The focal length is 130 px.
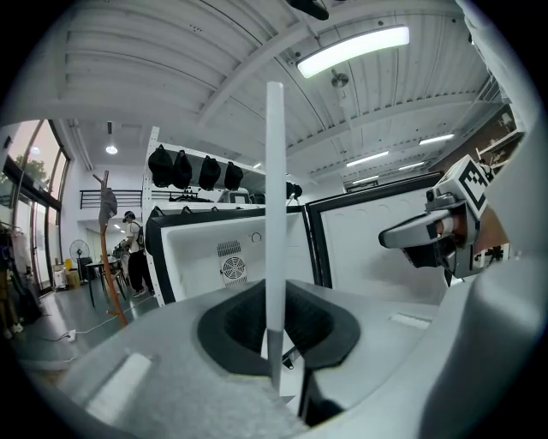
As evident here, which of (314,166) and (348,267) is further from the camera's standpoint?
(314,166)

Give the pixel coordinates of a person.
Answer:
(135, 253)

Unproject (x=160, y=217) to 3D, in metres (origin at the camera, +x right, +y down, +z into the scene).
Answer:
(-0.203, 0.002, 0.188)

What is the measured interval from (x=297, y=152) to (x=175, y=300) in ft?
10.418

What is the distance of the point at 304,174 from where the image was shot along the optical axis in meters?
3.996

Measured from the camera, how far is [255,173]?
4.722ft

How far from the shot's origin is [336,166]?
12.307ft

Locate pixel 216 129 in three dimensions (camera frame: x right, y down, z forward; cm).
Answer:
(-89.7, -134.8, 170.0)

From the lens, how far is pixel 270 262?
0.270 feet

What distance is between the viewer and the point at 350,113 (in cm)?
178.6

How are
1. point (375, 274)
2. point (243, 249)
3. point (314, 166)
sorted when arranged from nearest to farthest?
1. point (375, 274)
2. point (243, 249)
3. point (314, 166)

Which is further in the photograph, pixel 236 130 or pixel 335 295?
pixel 236 130

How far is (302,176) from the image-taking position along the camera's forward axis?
3.977 metres

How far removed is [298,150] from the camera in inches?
107.49

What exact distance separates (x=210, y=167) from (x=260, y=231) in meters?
0.673

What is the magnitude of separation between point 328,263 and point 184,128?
210.4 cm

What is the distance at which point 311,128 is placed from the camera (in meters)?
2.191

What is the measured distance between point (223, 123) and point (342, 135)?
2.291 m
